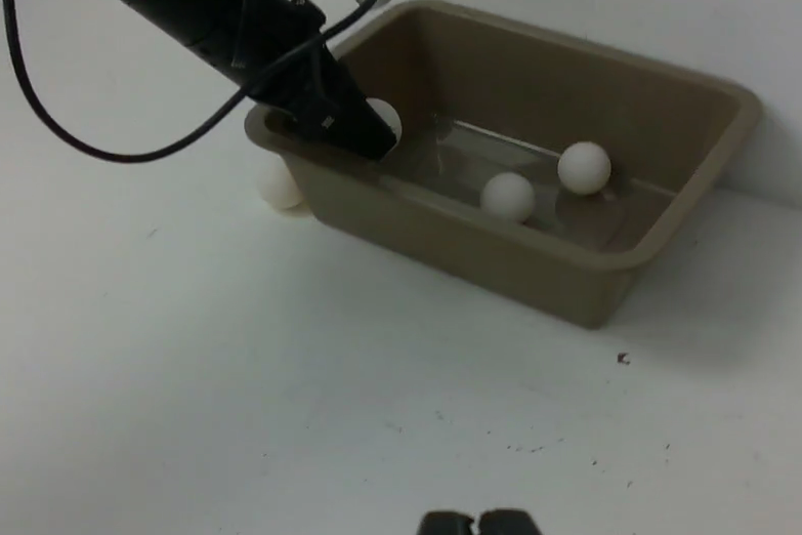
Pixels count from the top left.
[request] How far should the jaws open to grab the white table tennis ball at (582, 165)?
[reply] roughly 1.5 in
